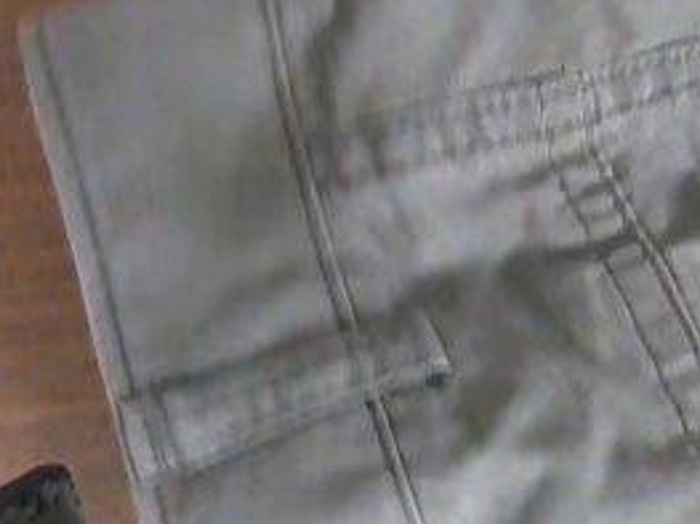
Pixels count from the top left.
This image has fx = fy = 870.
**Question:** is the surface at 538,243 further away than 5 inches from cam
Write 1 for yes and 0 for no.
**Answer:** 1

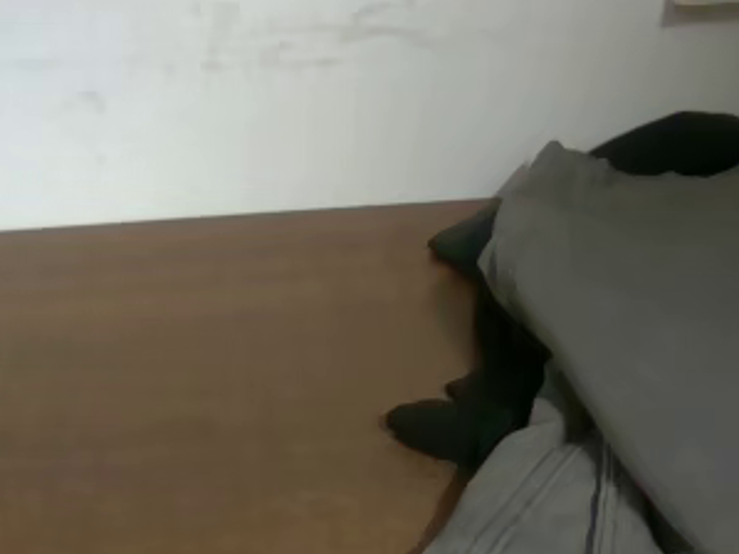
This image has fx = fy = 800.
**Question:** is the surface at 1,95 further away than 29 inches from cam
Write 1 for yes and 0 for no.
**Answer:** 0

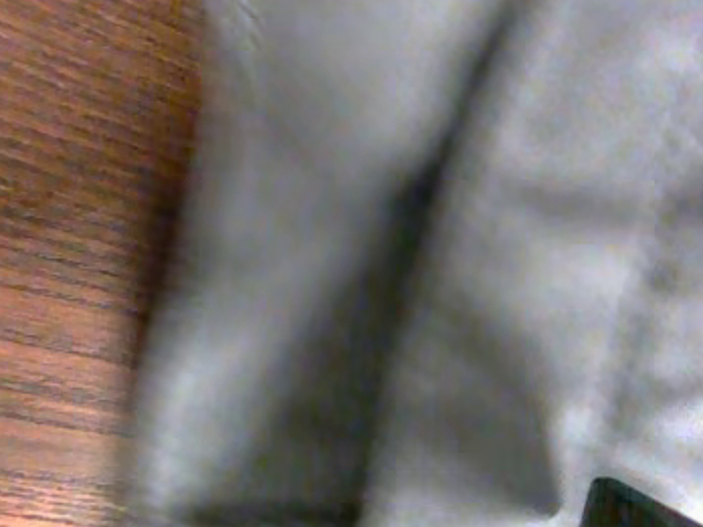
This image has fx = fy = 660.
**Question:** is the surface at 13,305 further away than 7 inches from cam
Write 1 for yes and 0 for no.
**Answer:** 0

